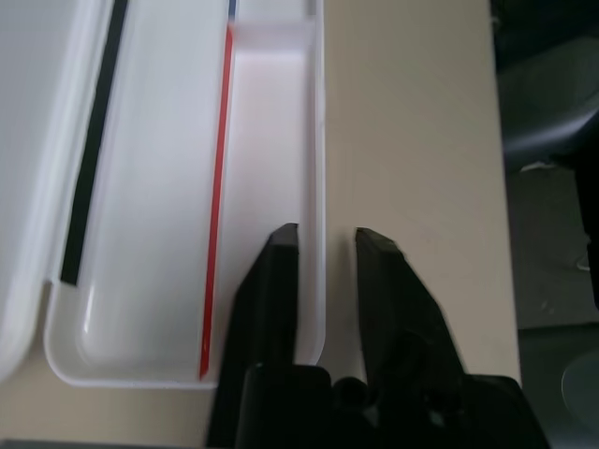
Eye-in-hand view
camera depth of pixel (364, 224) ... 5.2 in
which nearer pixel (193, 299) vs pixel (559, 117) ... pixel (193, 299)
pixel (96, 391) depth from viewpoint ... 4.5 in
